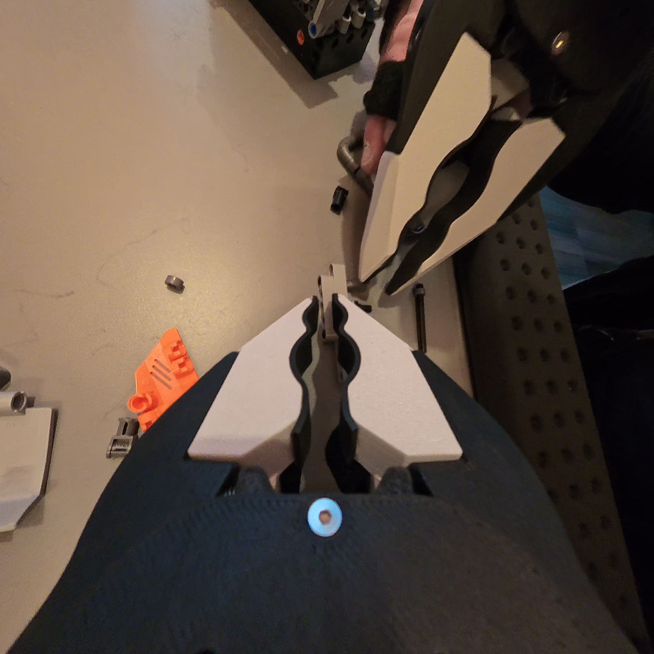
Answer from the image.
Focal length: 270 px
Between the bare tabletop at x=106, y=177 and the black axle at x=420, y=315, the greater distance from the camera belongs to the black axle.
The image puts the black parts tray at x=318, y=42 at a depth of 0.182m.
The depth at the studded dark mat at x=530, y=354 is 0.189m.
The orange panel at x=163, y=375 is at a depth of 0.124m.
Checking the spot at x=208, y=66 against the spot at x=389, y=438, the one with less depth is the spot at x=389, y=438.
Seen from the camera, the grey connector at x=122, y=438 lies at a depth of 0.111m.
Measured from the camera, the spot at x=76, y=193 is 0.130m away.
